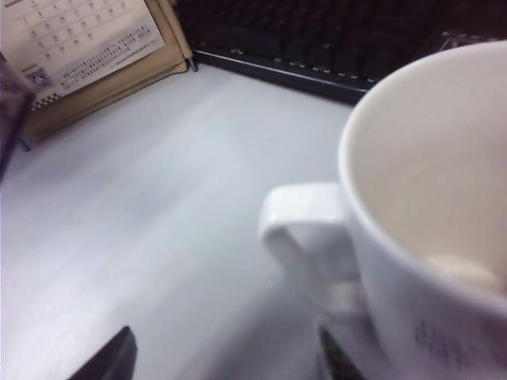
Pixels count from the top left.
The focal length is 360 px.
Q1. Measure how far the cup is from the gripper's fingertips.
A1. 5.3 cm

